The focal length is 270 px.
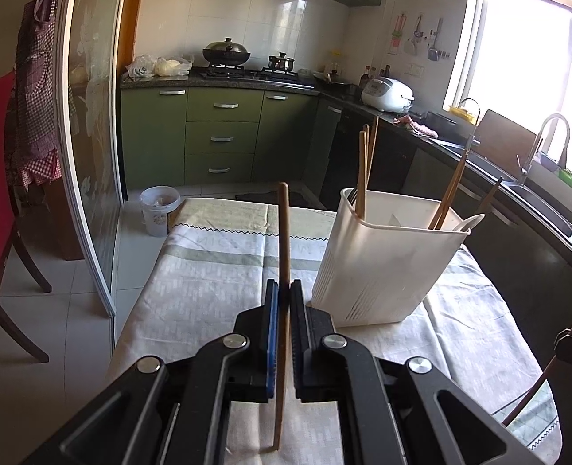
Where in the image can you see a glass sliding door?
(95, 130)

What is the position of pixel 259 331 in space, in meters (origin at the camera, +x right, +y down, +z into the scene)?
(-0.009, 0.035, 0.092)

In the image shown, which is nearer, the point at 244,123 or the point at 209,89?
the point at 209,89

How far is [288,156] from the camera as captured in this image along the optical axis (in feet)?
6.219

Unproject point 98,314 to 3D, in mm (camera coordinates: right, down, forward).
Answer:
(-804, 361, 937)

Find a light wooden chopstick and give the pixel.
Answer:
[283,232]

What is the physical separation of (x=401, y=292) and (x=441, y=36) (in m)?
1.870

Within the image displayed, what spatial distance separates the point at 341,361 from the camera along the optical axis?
0.239 feet

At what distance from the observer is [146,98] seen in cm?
125.2

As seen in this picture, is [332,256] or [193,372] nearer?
[193,372]

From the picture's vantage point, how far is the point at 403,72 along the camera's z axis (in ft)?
5.196

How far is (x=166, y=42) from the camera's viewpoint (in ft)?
4.792

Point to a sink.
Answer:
[548, 211]

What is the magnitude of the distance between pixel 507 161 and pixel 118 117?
216.5 cm

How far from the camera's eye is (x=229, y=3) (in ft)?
4.754

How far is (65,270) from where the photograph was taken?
1.044 meters

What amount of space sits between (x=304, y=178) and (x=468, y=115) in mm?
1254

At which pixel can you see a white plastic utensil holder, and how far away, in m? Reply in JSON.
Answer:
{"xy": [382, 268], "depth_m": 0.250}

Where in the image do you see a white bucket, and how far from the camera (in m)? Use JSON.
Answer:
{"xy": [159, 211], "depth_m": 1.313}

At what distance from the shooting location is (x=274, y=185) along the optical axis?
2.010 metres

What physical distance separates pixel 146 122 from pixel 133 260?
790mm

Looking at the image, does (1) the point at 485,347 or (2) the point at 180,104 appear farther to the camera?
(2) the point at 180,104
